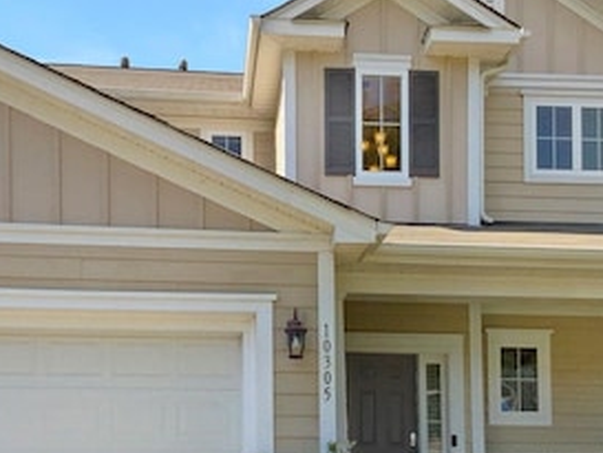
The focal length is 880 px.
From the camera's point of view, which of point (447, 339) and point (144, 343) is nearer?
point (144, 343)

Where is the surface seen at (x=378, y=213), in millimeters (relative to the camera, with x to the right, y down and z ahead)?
(891, -146, 10306)

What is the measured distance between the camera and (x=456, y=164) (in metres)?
10.6

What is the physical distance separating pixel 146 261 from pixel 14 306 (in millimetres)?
1172

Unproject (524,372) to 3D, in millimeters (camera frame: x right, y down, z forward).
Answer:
(2860, 1881, 11354)

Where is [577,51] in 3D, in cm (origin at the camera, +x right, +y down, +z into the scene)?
(353, -222, 1165)

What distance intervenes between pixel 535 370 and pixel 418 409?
6.02 ft

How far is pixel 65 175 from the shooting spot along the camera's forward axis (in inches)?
294

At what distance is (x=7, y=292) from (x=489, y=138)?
21.0 ft

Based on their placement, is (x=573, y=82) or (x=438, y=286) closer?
(x=438, y=286)

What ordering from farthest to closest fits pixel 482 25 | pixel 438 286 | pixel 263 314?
pixel 482 25
pixel 438 286
pixel 263 314

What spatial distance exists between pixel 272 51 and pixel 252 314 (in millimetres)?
4202

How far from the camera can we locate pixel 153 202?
24.7ft

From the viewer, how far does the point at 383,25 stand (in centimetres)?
1082

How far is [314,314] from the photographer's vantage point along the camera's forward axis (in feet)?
24.9

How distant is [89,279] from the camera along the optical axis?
7.39 m

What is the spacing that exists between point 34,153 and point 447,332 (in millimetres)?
5467

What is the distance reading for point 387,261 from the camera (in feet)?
28.7

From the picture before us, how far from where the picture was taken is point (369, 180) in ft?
34.0

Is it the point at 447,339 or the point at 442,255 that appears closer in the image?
the point at 442,255

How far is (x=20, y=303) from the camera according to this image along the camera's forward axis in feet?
23.9

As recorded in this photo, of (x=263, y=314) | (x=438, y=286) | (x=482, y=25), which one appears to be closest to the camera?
(x=263, y=314)

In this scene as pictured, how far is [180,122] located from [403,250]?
4873 millimetres
